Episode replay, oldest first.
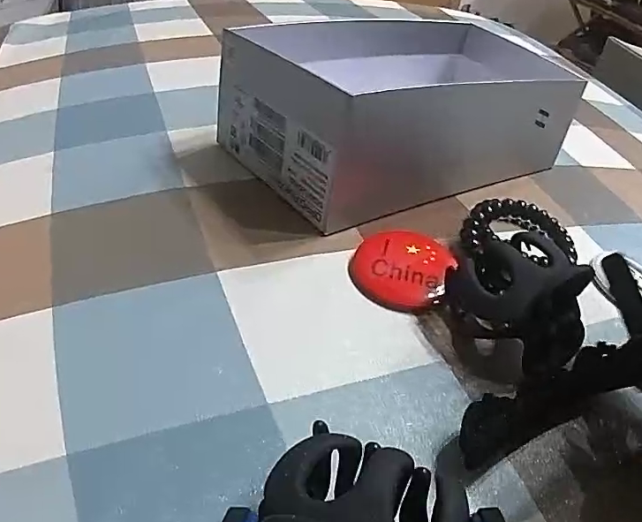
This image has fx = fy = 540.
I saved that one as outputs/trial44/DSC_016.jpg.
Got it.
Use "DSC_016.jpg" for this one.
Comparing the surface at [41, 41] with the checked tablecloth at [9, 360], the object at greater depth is the surface at [41, 41].
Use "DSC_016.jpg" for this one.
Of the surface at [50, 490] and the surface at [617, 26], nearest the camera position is the surface at [50, 490].
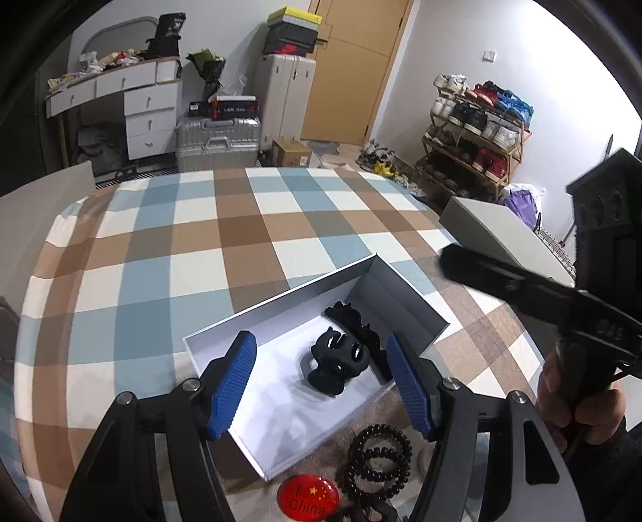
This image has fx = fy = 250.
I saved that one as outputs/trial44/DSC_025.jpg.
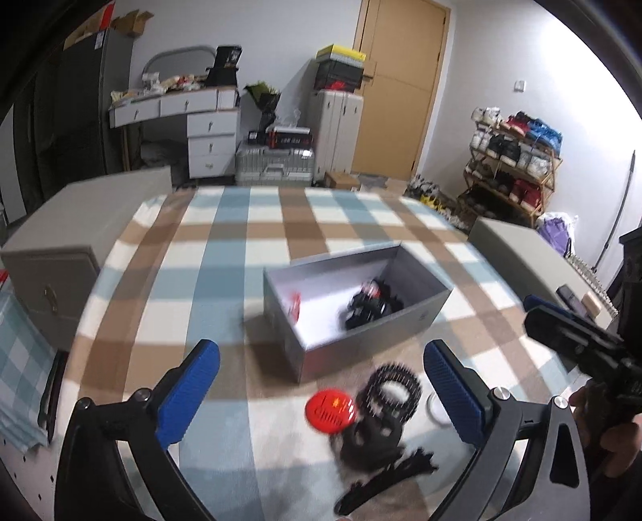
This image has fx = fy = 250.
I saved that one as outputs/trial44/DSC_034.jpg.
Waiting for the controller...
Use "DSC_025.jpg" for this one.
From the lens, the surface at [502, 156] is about 1.01 meters away.
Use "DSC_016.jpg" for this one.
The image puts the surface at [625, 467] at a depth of 0.15 meters.
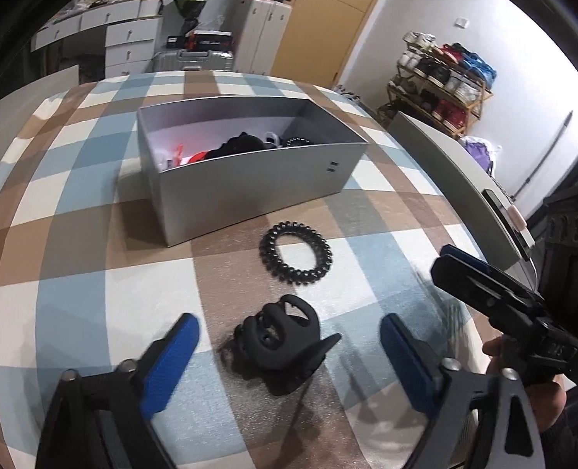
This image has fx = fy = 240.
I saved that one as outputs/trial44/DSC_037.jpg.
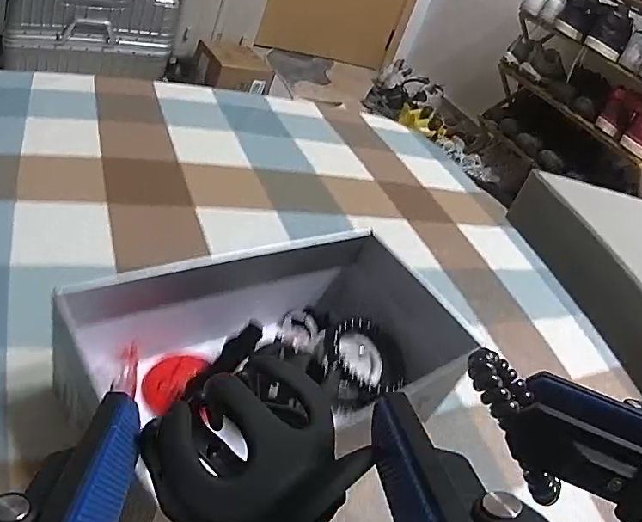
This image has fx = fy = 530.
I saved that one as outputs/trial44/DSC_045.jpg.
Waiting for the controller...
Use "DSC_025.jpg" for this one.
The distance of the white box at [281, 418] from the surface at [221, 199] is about 0.32 meters.
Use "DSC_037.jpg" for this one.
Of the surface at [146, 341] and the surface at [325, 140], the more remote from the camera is the surface at [325, 140].
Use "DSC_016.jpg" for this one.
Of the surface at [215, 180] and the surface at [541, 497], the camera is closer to the surface at [541, 497].
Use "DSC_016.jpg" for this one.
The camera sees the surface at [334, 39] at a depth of 0.29 meters.
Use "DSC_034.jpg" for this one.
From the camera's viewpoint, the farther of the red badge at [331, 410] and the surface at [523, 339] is the surface at [523, 339].
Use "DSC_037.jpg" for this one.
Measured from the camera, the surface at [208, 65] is 1.05 meters away.
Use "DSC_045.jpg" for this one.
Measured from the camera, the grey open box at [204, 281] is 0.24 meters away.
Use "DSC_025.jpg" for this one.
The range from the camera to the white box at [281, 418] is 0.17 meters.
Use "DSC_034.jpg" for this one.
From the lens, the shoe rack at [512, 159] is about 1.03 meters away.
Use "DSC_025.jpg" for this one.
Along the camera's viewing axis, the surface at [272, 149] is 1.40 meters out.
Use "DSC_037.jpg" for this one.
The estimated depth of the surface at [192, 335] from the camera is 0.09 meters.
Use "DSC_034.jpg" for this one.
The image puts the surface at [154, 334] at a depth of 0.22 meters.
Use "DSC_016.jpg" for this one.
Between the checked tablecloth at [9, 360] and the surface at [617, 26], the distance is 1.96 meters.
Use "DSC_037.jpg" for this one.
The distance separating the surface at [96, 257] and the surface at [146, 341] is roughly 0.07 meters.
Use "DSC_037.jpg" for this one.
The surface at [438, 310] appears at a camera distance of 0.19 meters.
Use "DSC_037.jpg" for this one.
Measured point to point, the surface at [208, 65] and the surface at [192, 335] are 1.46 meters apart.
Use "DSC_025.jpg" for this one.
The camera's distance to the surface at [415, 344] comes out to 0.22 meters.
